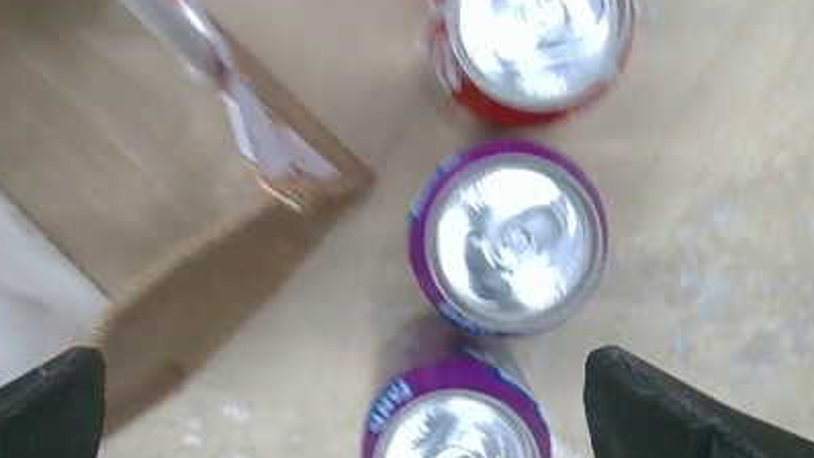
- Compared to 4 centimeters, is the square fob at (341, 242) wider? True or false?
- I don't see any square fob in this image.
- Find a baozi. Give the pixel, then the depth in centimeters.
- No baozi in view, so I can't say.
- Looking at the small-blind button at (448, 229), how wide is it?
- I don't see a small-blind button.
